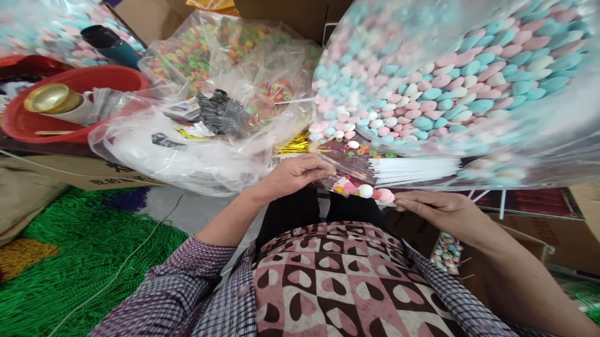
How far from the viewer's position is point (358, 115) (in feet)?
1.052

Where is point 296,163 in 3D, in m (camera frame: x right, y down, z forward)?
(-0.002, -0.009, 0.212)

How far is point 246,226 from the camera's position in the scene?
248mm

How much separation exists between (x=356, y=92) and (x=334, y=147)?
0.505 feet

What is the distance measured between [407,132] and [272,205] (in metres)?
0.400

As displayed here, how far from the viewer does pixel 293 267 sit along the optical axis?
0.611 feet

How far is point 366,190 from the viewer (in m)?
0.231

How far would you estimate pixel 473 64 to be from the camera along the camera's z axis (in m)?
0.239

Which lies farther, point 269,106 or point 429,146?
point 269,106

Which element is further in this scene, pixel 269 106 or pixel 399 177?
pixel 269 106

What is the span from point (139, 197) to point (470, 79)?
159.2cm

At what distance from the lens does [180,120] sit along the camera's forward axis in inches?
12.09

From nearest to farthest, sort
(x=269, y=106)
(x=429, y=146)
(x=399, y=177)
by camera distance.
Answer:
(x=429, y=146)
(x=399, y=177)
(x=269, y=106)

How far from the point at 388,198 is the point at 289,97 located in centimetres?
35.5

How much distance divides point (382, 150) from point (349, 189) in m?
0.178

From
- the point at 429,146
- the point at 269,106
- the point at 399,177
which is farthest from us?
the point at 269,106

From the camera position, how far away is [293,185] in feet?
0.702

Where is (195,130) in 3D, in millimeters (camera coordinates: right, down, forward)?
(-208, -101, 297)

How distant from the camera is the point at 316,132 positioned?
34.4cm

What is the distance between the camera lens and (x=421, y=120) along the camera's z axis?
0.920 feet

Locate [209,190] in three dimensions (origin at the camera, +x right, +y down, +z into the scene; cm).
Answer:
(-19.3, 6.2, 32.0)

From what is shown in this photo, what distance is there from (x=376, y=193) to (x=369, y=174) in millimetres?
96
